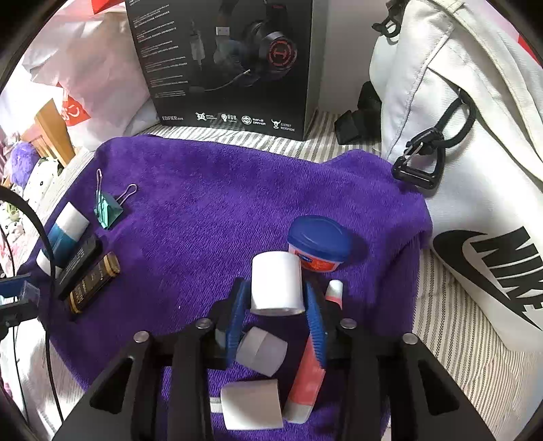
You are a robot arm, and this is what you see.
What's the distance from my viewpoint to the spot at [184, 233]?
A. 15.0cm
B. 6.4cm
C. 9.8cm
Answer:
A
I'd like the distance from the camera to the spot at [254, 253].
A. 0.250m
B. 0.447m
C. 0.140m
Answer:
C
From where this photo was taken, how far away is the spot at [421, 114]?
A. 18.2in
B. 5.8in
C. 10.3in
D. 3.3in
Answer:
D
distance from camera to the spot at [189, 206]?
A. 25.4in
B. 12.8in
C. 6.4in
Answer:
C
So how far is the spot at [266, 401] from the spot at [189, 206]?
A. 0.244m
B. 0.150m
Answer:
B
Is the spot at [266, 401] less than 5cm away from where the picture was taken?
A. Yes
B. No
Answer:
B
